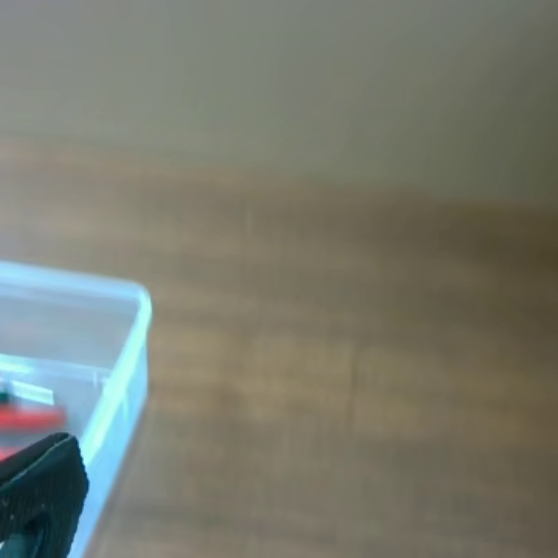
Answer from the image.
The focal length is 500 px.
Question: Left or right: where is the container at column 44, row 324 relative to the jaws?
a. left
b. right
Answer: a. left

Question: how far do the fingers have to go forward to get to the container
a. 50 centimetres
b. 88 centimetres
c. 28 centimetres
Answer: c. 28 centimetres

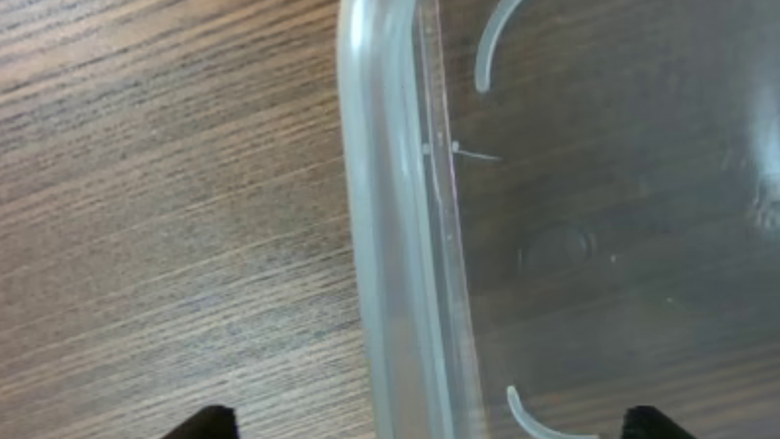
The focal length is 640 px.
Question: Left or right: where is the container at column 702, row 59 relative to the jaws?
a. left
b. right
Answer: b. right

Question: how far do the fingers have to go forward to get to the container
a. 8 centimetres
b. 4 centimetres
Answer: a. 8 centimetres

